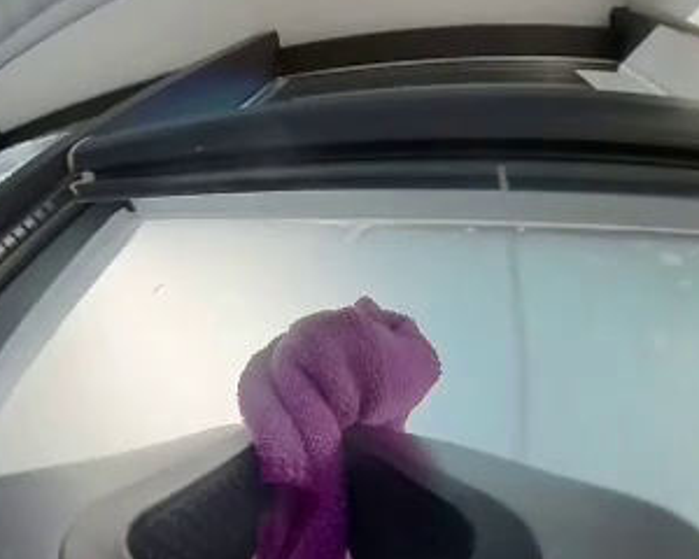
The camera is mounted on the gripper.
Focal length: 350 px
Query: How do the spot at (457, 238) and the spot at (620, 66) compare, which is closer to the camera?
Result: the spot at (457, 238)
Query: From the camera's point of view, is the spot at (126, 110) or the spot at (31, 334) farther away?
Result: the spot at (126, 110)
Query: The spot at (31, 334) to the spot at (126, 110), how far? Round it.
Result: approx. 33 centimeters
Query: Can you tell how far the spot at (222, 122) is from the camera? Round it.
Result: approx. 29 centimeters
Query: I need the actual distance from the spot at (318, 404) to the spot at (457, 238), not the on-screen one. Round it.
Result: approx. 24 centimeters
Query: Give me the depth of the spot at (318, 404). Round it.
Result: approx. 10 centimeters
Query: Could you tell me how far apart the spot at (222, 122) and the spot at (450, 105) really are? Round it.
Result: approx. 20 centimeters
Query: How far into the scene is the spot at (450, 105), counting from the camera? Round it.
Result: approx. 25 centimeters
